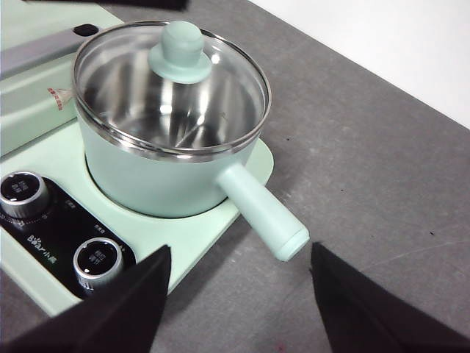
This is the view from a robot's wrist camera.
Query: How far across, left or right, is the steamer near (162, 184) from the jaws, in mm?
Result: Left by 60 millimetres.
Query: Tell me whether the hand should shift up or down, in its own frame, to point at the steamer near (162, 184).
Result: Down.
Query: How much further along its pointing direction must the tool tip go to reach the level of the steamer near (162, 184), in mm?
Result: ~129 millimetres.
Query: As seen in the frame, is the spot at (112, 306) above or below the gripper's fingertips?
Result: Below.
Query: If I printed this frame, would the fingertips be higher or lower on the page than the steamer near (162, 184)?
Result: Lower.
